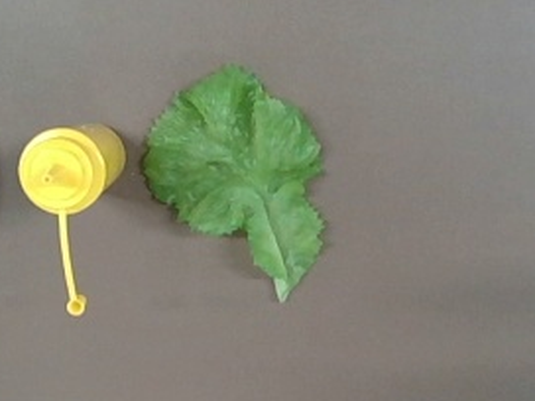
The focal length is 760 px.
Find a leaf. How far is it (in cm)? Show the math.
Position in the image: (233, 156)
Opposite edges: (169, 108), (321, 230)
Size in the image = √((321 - 169)² + (230 - 108)²) = 195 px
Actual size ≈ 14.0 cm
Distance = focal length × actual size / size in the image = 760 × 14.0 / 195 = 54.6 cm
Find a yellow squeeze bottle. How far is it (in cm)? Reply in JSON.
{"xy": [67, 166], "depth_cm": 40.7}
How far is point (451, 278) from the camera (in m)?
0.572
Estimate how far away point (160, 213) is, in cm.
56.6
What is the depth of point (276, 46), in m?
0.539
